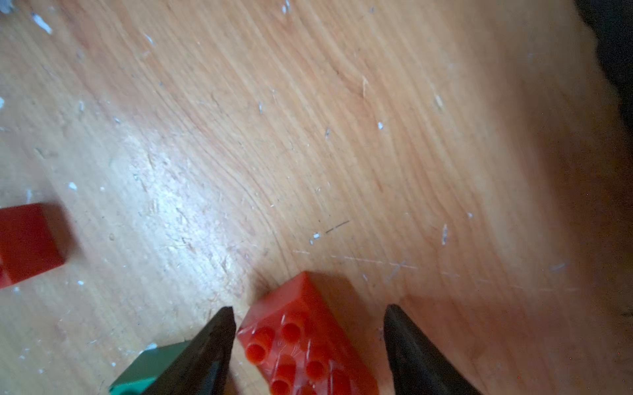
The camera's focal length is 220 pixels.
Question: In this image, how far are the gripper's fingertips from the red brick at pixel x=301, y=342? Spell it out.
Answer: One centimetre

